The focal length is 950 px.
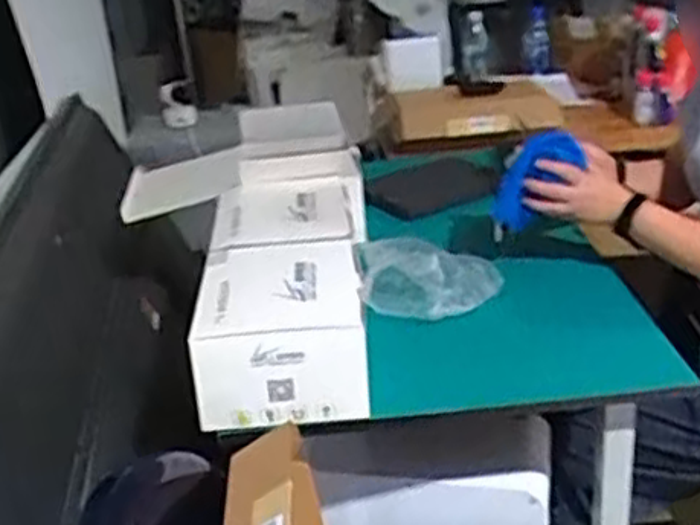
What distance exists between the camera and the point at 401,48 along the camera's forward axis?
2210 mm

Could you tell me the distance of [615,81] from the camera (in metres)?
2.21

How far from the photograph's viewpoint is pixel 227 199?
4.481ft

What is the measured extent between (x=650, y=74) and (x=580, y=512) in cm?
101.6

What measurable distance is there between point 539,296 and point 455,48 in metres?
1.23

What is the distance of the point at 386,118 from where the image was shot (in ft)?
6.61

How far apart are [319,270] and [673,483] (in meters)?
0.69

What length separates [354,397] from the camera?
3.619 ft

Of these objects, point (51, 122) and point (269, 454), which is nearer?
point (269, 454)

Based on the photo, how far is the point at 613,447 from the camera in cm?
120.7

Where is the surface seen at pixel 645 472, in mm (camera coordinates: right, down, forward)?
(450, 319, 1451)

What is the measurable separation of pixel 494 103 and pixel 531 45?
41.8 cm

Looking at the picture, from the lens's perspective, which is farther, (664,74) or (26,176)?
(664,74)

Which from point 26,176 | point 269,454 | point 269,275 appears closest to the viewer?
point 269,454

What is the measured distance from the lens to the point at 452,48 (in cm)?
244.0

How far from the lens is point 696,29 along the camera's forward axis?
1.18 m

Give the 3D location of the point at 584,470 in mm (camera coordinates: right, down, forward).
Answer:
(355, 315, 1443)

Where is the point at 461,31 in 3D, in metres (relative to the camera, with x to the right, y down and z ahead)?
(0.285, -0.592, 2.442)

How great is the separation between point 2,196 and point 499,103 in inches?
41.21

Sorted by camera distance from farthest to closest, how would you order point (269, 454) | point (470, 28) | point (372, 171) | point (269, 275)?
point (470, 28), point (372, 171), point (269, 275), point (269, 454)

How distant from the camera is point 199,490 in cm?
101.2

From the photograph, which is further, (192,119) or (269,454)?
(192,119)

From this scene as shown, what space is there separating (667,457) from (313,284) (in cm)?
63.7
